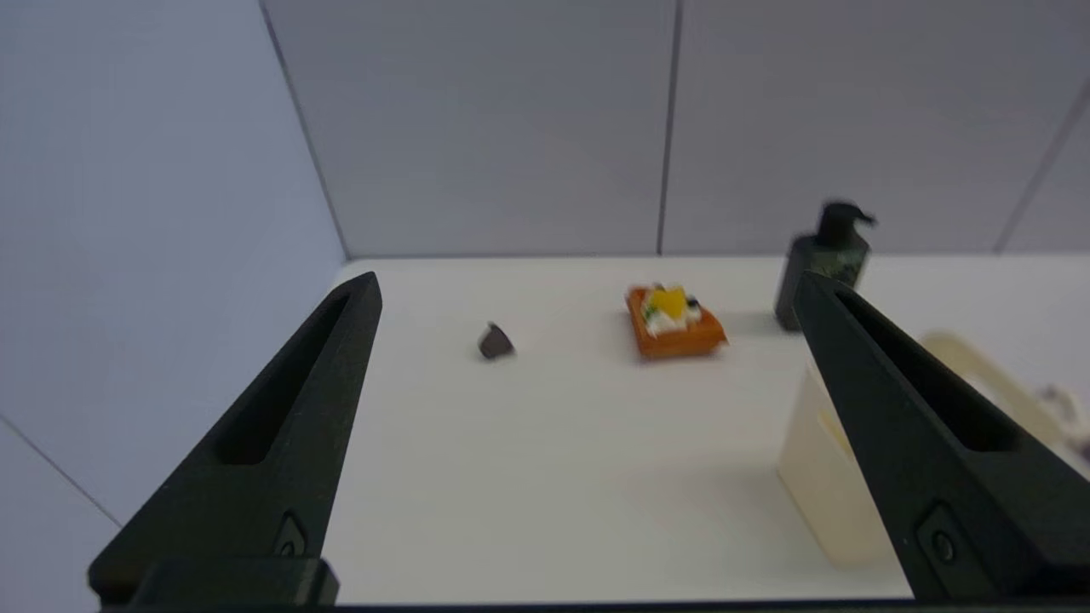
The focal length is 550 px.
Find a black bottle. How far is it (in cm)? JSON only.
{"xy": [827, 252], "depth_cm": 50.0}
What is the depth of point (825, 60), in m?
0.539
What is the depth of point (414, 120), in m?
0.602
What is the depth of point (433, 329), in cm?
59.8
